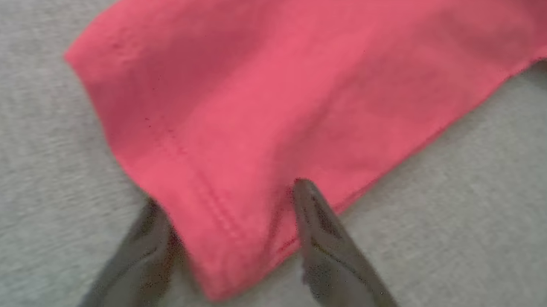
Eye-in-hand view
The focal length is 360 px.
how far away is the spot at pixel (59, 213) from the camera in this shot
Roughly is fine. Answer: 9 cm
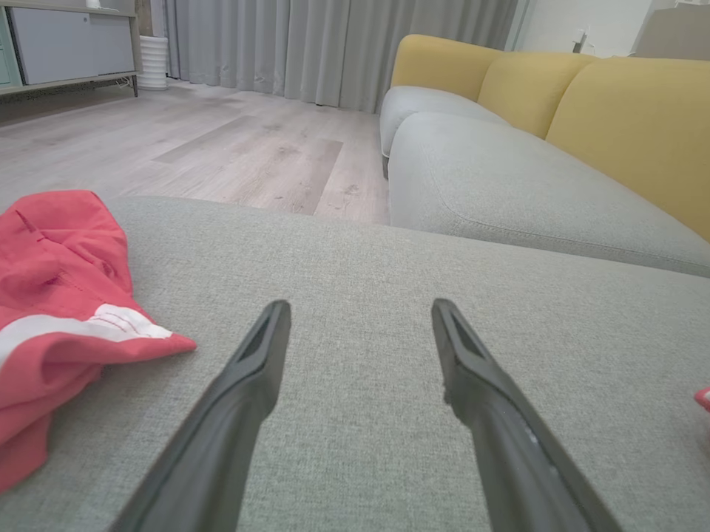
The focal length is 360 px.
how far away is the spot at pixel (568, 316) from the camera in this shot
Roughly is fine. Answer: 27 cm
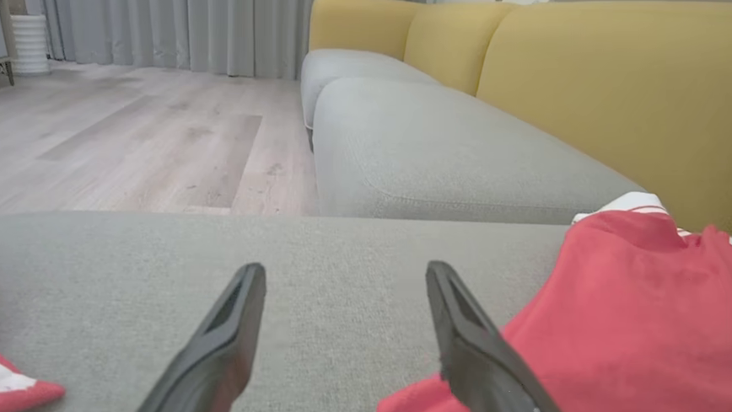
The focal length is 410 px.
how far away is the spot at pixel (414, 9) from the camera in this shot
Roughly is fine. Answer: 269 cm
